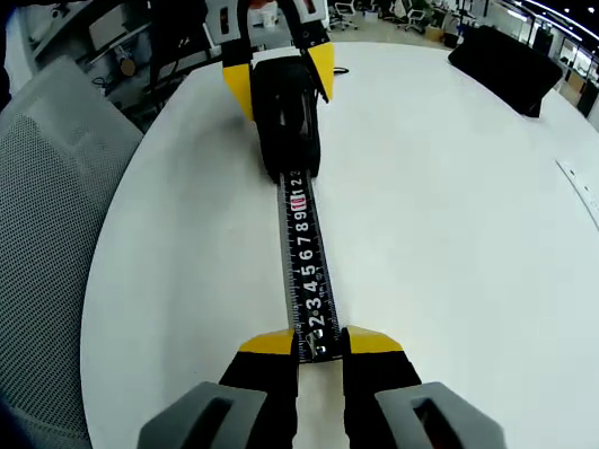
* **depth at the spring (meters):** Not in frame
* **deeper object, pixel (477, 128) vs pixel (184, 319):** pixel (477, 128)
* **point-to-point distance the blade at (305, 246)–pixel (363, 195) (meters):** 0.063
